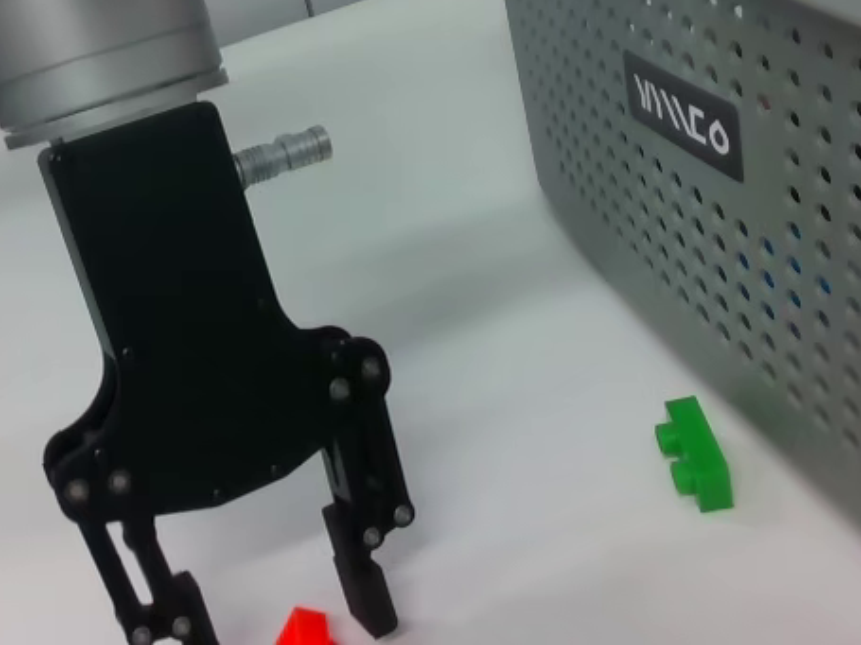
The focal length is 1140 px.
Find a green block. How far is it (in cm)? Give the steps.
Position in the image: (695, 456)
Edges: (670, 400), (716, 512)
Size in pixels = sqrt((716 - 670)^2 + (512 - 400)^2) = 121 px
Physical size: about 3.4 cm
Distance = focal length * physical size / size in pixels = 1140 * 3.4 / 121 = 32.0 cm
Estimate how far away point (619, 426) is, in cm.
35.8
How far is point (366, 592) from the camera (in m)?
0.30
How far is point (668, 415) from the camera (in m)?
0.34
